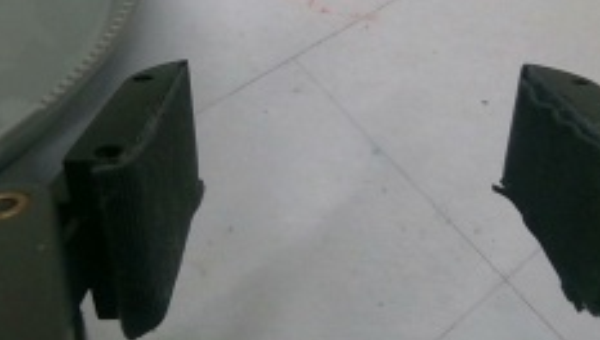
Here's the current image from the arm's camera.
[INFO] farther from camera (the surface at 238,287 vs the surface at 171,1): the surface at 171,1
[INFO] depth to the surface at 127,37: 186 millimetres
[INFO] the surface at 338,153 distance from viewpoint: 165 millimetres
[INFO] the surface at 364,29 z distance from camera: 188 millimetres
[INFO] Euclidean distance the surface at 238,287 to the surface at 364,29: 97 millimetres
[INFO] the surface at 243,112 distance from viewpoint: 172 millimetres
